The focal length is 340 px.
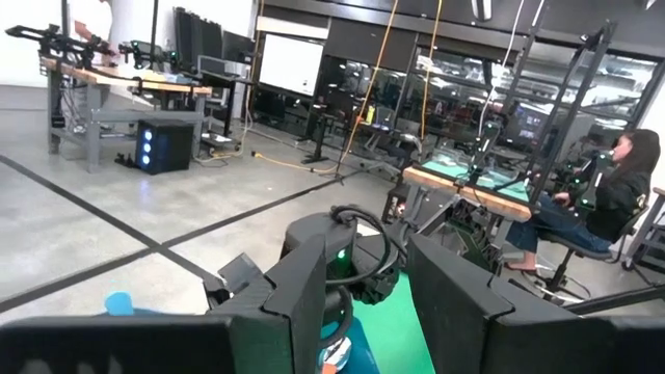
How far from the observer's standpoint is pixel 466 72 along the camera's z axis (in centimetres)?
429.4

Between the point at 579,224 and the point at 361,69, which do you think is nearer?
the point at 579,224

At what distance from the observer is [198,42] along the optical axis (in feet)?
11.63

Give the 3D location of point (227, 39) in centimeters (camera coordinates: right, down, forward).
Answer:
(-112.6, -155.3, 345.9)

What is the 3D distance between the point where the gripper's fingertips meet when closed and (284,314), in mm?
54

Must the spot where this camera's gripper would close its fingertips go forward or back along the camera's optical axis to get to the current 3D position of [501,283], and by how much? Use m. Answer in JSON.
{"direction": "back", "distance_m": 0.039}

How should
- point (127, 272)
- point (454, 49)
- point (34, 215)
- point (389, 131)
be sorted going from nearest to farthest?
1. point (127, 272)
2. point (34, 215)
3. point (389, 131)
4. point (454, 49)

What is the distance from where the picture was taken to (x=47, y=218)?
79.93 inches

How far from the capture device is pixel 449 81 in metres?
4.38

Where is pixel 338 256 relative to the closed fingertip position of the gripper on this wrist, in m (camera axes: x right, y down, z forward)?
(-0.008, 0.046, 0.222)

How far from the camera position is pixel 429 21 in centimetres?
436.3

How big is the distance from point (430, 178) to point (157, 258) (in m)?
1.67

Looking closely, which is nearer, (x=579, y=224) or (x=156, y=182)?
(x=579, y=224)

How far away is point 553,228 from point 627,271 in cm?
216.6

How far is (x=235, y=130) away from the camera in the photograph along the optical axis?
4.93 meters

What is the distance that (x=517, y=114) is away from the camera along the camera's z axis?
309.5cm

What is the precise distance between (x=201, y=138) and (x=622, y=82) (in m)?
4.88

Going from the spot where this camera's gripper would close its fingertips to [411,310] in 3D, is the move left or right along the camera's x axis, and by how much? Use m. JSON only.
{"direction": "right", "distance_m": 0.151}

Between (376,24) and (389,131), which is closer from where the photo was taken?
(389,131)

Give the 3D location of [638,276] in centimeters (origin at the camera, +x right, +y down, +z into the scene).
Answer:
(307.3, 88.0, 338.7)

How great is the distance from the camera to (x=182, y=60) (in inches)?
131.86

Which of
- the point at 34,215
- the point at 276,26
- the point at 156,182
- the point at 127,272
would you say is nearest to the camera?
the point at 127,272

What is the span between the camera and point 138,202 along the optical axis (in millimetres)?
2501

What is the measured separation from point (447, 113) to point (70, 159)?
4138 mm

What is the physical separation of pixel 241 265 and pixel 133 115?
3.10 metres

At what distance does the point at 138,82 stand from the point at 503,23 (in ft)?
13.10

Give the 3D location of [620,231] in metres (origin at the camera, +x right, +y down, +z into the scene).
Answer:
(1.739, 0.250, 2.034)
